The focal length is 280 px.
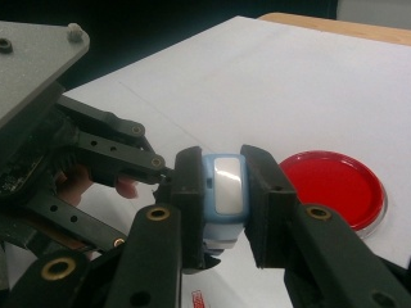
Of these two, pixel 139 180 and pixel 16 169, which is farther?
pixel 139 180

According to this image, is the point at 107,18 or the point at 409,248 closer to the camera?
the point at 409,248

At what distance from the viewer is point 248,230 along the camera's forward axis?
0.09 metres

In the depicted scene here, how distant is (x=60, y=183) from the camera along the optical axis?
169 mm

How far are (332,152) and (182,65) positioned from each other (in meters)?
0.29

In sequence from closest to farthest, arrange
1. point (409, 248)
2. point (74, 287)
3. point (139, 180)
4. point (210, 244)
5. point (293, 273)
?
point (74, 287), point (293, 273), point (210, 244), point (139, 180), point (409, 248)

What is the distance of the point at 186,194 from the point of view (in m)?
0.08

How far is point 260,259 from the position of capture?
81 millimetres

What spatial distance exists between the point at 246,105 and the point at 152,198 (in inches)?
6.14

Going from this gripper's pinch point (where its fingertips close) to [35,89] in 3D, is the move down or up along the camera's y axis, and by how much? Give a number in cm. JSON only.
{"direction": "up", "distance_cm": 2.9}

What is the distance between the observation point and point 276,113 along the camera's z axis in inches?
11.94

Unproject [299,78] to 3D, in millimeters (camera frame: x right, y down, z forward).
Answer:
(116, -93, 348)

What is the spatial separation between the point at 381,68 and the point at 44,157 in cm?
36.3

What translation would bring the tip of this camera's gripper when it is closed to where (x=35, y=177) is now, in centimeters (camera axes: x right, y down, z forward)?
(-8.0, 0.2, 0.8)

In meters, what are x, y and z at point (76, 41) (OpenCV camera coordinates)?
(-0.047, -0.041, 0.098)

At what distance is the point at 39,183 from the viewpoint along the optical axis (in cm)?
12.3

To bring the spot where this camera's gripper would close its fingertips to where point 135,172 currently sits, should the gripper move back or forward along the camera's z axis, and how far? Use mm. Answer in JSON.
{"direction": "forward", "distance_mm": 37}

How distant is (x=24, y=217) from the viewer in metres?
0.12

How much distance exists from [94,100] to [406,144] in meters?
0.38

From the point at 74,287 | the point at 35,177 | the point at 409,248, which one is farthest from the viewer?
the point at 409,248

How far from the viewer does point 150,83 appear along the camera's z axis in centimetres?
41.2

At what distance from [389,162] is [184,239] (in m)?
0.22

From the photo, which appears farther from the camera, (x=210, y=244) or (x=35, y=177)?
(x=35, y=177)

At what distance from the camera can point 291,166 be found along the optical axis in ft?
0.74

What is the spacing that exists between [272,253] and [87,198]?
0.22 m

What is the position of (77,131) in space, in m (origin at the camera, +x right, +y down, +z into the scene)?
(-0.065, -0.011, 0.138)

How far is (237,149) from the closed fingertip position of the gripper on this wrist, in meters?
0.16
